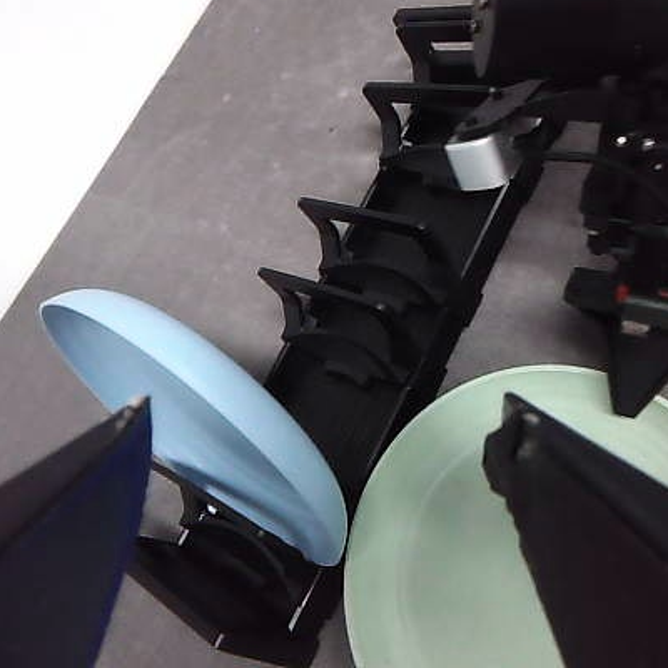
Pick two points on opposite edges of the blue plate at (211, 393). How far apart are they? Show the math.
Actual span ~ 18.3 cm
Opposite edges: (62, 294), (345, 541)
Apparent span = sqrt((345 - 62)**2 + (541 - 294)**2) = 376 px
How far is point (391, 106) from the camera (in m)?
0.526
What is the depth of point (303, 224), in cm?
59.2
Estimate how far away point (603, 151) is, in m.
0.309
